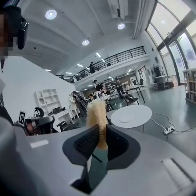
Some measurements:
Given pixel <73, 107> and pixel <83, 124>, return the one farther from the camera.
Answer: pixel <73, 107>
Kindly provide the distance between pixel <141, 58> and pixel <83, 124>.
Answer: 5.53 meters
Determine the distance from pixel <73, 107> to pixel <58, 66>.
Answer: 3.17 meters
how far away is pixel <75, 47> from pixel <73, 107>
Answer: 3.64 meters
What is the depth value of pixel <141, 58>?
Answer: 3.24 meters
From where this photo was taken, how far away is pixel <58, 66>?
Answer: 3.62 meters
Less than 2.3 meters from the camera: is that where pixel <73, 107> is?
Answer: no
